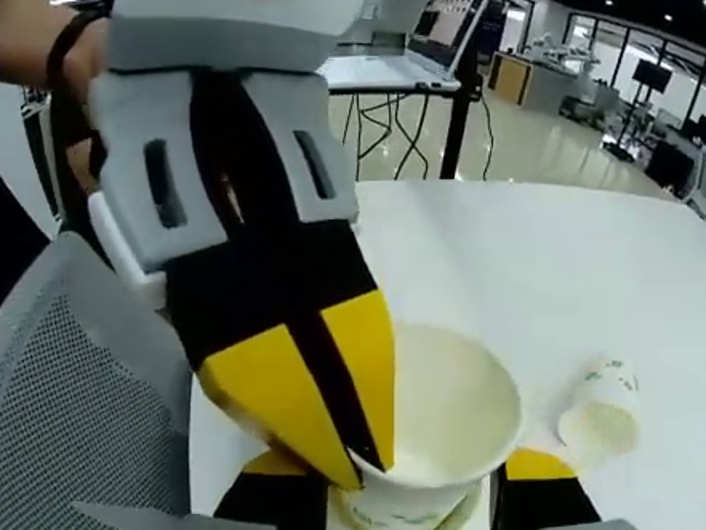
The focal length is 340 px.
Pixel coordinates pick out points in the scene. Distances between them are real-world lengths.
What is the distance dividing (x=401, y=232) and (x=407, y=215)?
44 millimetres

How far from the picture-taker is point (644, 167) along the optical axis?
278.2 centimetres

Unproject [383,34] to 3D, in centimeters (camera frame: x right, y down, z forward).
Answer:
(36.7, -416.3, 501.7)

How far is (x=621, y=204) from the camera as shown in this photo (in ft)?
1.809

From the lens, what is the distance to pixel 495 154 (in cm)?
252.6

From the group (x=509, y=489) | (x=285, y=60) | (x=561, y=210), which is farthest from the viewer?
(x=561, y=210)

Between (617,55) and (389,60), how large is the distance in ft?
19.229

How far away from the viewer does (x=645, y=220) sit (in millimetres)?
513

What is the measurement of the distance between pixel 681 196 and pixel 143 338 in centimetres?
423.0

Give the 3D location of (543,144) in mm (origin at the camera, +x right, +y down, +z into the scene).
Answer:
(1885, -1266, 2870)

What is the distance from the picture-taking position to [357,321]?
0.089 metres

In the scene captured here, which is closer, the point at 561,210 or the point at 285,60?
the point at 285,60

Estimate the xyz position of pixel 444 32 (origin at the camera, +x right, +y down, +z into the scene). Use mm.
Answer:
(145, -426, 488)

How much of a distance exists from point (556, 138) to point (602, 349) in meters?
3.779

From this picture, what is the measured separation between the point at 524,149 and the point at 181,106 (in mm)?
3236

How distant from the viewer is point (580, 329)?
0.308 meters

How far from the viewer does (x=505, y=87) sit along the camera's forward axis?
3927 millimetres

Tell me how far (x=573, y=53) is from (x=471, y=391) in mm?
5295

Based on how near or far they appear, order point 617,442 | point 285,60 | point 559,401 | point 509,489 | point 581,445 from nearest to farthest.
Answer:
point 509,489 < point 285,60 < point 617,442 < point 581,445 < point 559,401

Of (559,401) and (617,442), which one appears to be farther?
(559,401)

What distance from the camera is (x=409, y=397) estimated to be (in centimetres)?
12.0

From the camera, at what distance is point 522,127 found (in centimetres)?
323.0

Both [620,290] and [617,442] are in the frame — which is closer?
[617,442]
